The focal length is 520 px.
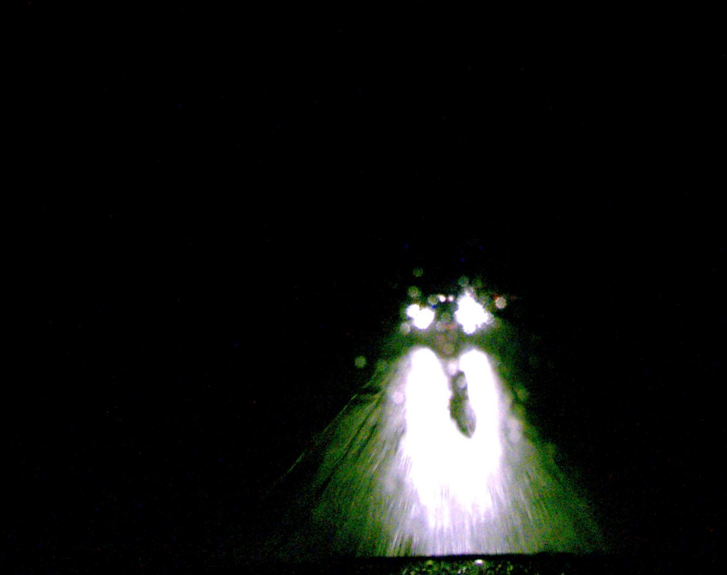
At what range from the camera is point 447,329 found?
15444 mm

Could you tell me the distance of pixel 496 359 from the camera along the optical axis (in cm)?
1210

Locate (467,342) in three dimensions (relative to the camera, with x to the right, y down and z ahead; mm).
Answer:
(3376, 1793, 16572)

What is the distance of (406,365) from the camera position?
11.8m

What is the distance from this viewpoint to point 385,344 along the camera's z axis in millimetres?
16757

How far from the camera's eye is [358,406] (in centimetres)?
794

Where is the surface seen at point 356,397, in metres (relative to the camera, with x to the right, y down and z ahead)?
(-0.09, 1.82, 8.70)

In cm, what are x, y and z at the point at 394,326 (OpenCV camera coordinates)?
(153, 189, 2513)

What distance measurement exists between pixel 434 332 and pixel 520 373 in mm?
5716

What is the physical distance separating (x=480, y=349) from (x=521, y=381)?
5.11m

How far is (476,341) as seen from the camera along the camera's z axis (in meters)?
16.6

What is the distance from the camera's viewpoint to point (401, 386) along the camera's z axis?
30.7 ft

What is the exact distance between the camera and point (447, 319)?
16.7 metres

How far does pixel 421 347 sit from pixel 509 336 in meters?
4.06

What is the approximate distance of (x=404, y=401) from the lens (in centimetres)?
814
